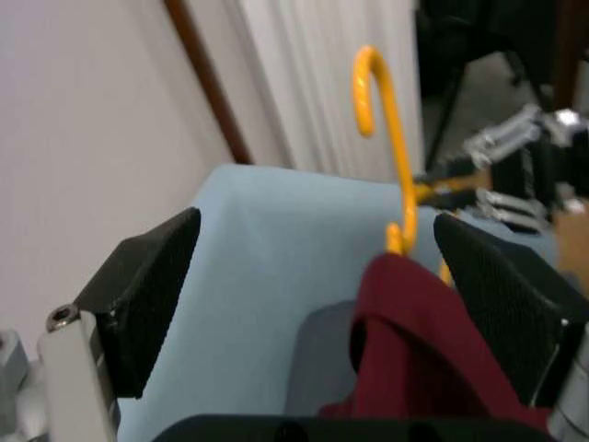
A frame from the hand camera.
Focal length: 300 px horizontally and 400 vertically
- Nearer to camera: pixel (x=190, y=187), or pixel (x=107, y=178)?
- Pixel (x=107, y=178)
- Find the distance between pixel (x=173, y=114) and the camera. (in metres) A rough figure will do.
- 0.78 meters
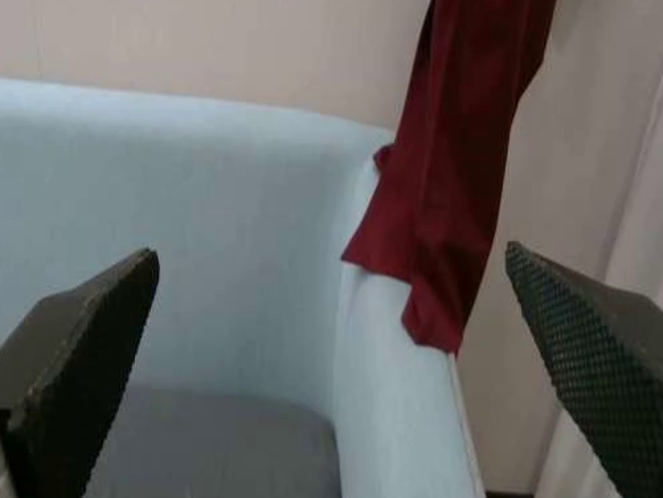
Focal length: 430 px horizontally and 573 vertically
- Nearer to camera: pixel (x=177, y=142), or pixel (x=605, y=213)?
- Pixel (x=177, y=142)
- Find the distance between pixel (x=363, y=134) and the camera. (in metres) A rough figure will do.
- 0.74 meters
